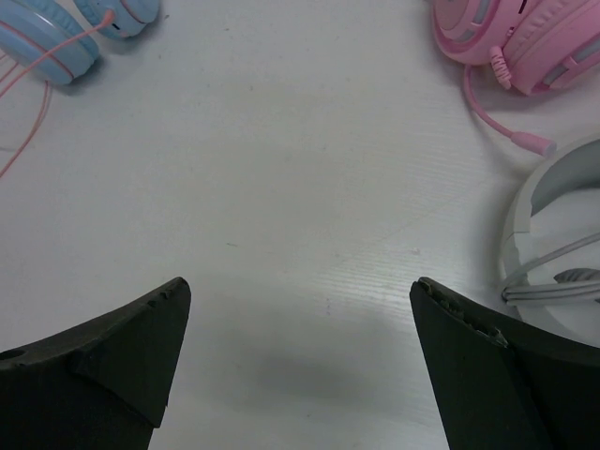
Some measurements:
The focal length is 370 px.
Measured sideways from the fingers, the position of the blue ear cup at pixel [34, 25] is 21.2 centimetres to the left.
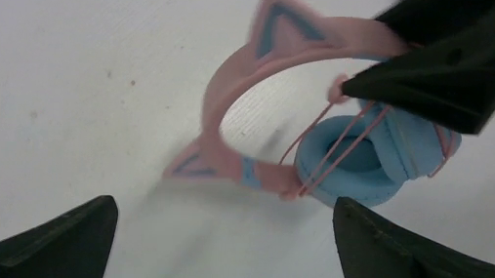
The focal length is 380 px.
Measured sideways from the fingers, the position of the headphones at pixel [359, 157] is 10.3 centimetres to the right.
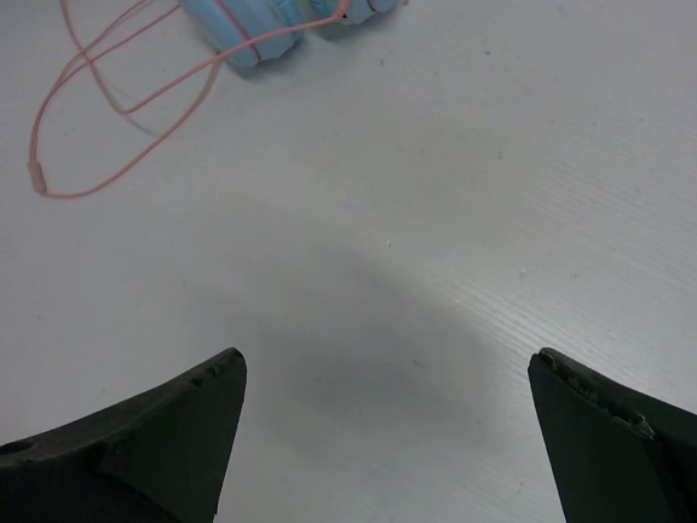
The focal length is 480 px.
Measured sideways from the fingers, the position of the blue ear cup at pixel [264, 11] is 6.8 centimetres to the left.
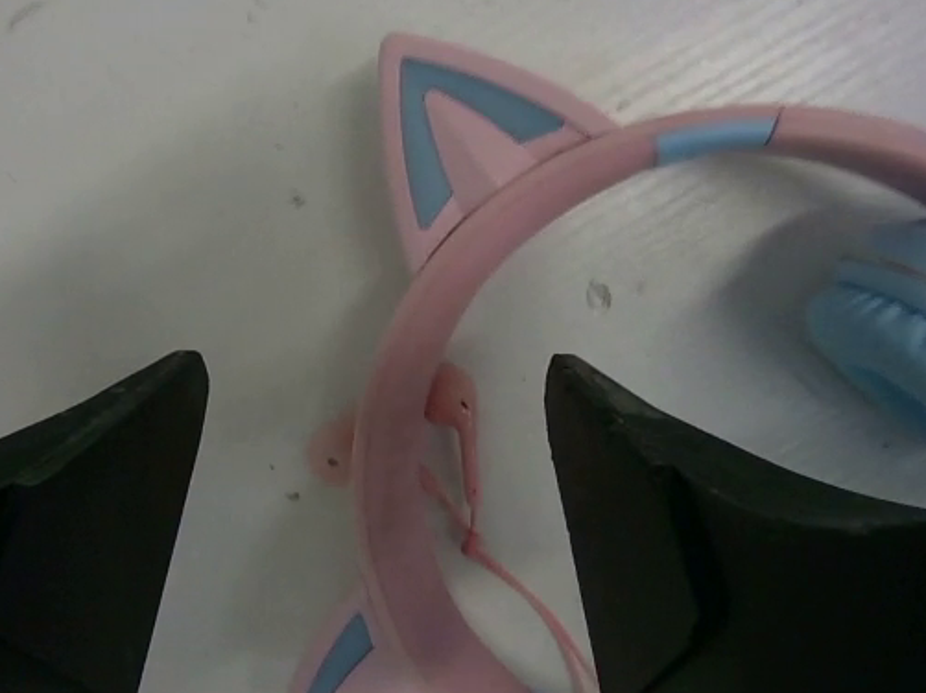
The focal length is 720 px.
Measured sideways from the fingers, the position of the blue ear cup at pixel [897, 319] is 10.8 centimetres to the right.
